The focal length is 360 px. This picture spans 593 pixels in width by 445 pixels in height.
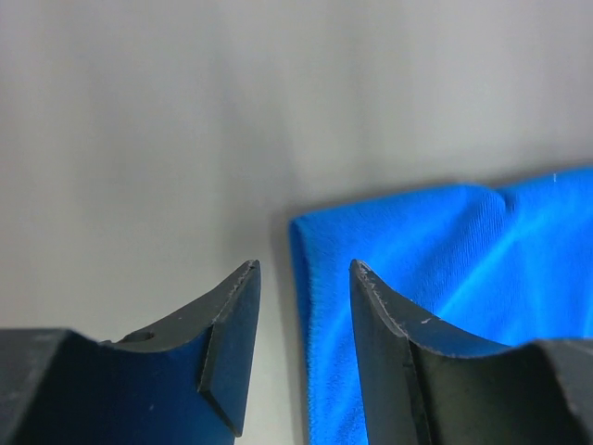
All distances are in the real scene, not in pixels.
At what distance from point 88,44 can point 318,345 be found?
6.86 inches

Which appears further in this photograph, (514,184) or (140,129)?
(514,184)

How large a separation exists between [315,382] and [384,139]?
0.446ft

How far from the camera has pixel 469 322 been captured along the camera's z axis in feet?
0.73

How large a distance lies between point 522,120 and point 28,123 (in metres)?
0.26

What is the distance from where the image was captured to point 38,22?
5.49 inches

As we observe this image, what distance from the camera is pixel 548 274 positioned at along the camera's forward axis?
0.24m

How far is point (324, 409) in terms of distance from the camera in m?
0.20

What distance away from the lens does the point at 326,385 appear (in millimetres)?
197

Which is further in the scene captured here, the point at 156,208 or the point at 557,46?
the point at 557,46

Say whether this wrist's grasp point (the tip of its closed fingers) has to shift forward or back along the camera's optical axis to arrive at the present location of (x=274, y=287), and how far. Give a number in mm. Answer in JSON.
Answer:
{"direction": "forward", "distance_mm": 35}

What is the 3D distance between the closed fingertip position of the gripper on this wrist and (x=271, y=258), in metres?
0.04

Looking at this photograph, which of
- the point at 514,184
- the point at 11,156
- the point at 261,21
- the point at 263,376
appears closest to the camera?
the point at 11,156

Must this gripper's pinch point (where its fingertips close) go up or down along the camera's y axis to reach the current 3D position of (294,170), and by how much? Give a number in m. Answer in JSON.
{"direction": "up", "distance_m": 0.045}

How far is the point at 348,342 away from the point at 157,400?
0.509 feet

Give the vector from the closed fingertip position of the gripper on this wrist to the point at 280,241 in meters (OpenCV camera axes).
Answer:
(-0.011, -0.010, 0.033)

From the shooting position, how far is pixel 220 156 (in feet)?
0.55

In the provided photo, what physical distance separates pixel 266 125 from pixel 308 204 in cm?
4.4

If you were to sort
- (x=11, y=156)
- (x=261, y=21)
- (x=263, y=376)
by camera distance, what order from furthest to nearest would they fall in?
(x=263, y=376)
(x=261, y=21)
(x=11, y=156)

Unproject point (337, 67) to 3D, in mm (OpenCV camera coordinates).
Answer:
(18, -78, 181)

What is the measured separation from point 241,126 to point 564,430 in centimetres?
16.0

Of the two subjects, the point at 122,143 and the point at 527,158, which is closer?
the point at 122,143

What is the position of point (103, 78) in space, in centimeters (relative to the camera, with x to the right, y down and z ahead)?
(-8.2, -6.0, 14.9)

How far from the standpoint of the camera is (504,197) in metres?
0.21

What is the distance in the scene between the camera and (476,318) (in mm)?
225

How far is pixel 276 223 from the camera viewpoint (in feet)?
0.59

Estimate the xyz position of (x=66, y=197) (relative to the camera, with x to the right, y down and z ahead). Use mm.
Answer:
(-98, -10, 149)
